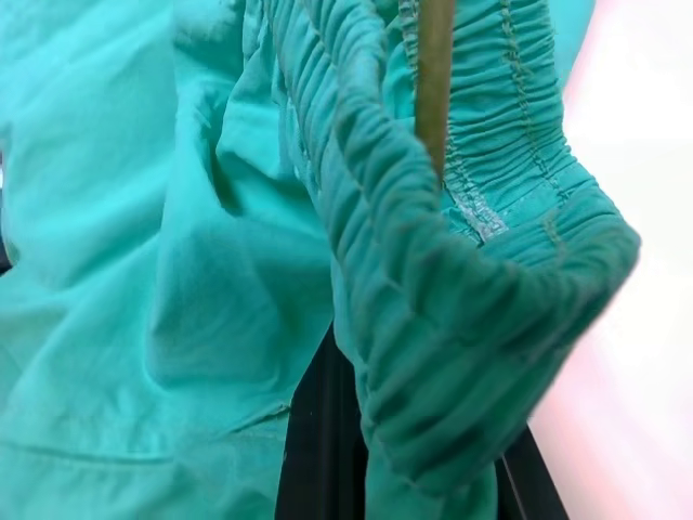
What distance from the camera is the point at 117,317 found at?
0.345ft

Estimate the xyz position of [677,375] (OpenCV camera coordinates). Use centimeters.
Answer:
(12.8, 4.3, 16.1)

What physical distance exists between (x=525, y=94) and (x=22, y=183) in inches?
5.55

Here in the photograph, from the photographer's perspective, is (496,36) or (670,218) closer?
(496,36)

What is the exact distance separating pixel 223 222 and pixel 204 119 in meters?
0.031

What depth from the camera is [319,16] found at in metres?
0.067

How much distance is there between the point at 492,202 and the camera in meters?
0.087

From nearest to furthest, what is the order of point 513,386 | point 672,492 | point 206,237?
point 513,386 → point 206,237 → point 672,492

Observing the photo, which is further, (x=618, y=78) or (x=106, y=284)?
(x=618, y=78)

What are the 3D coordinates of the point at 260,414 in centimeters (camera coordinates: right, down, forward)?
(-1.7, 3.3, 9.3)

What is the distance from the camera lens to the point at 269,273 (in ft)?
0.294

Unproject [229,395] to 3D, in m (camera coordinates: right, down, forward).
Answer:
(-0.025, 0.030, 0.095)

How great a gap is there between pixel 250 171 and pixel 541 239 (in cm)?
6.1

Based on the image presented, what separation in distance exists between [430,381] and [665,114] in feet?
0.592

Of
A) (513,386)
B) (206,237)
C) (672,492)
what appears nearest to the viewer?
(513,386)

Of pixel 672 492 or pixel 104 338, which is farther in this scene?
pixel 672 492

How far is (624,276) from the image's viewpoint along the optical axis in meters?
0.069

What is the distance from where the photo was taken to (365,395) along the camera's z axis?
6.3 centimetres

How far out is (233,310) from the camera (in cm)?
9.2

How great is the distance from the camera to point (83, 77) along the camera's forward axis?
0.415 feet

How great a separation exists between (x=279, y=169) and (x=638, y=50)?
16.9cm

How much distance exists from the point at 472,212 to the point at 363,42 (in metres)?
0.041

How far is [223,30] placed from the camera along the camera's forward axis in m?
0.104
